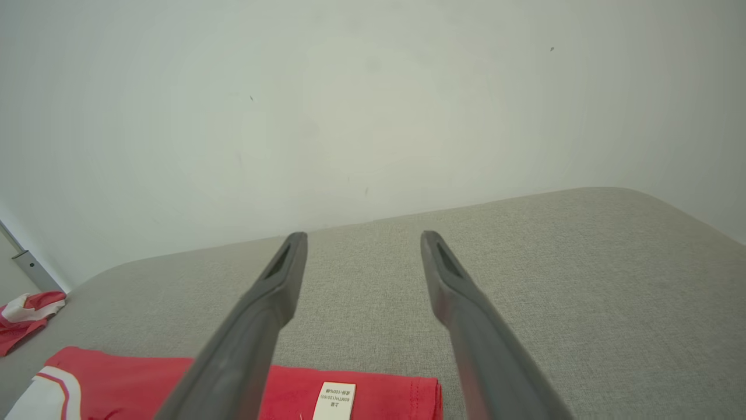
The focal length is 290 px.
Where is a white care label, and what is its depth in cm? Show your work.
Location: (338, 392)
Edges: (318, 400), (352, 403)
Size in pixels = √((352 − 318)² + (403 − 400)²) = 34 px
True size ≈ 2.5 cm
Depth = focal length × true size ÷ size in pixels = 290 × 2.5 ÷ 34 = 21.3 cm
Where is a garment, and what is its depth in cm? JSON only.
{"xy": [91, 384], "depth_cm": 23.9}
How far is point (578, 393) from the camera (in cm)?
18.3
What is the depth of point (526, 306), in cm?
24.9
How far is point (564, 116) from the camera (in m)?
0.520
